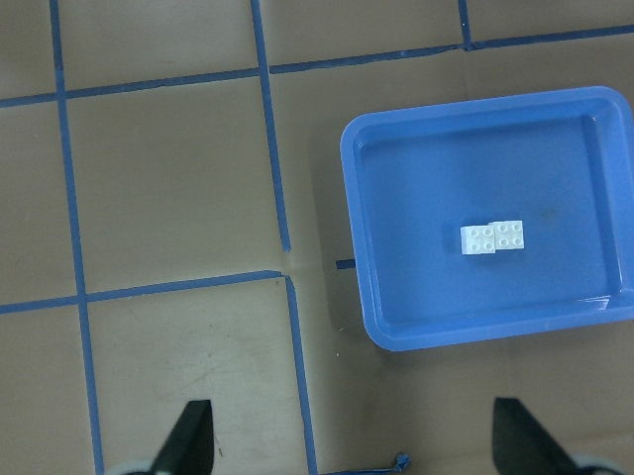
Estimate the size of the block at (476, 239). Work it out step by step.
Actual size ≈ 3.6 cm
Edge pixels: (461, 239), (493, 239)
Size in the image = 493 - 461 = 32 px
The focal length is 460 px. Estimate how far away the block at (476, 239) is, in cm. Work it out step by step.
Depth = focal length * actual size / size in the image = 460 * 3.6 / 32 = 51.8 cm
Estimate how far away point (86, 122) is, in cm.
53.7
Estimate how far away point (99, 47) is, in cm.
54.1
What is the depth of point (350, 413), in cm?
52.5
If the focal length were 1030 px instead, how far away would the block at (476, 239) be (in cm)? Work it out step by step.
Depth = focal length * actual size / size in the image = 1030 * 3.6 / 32 = 115.9 cm
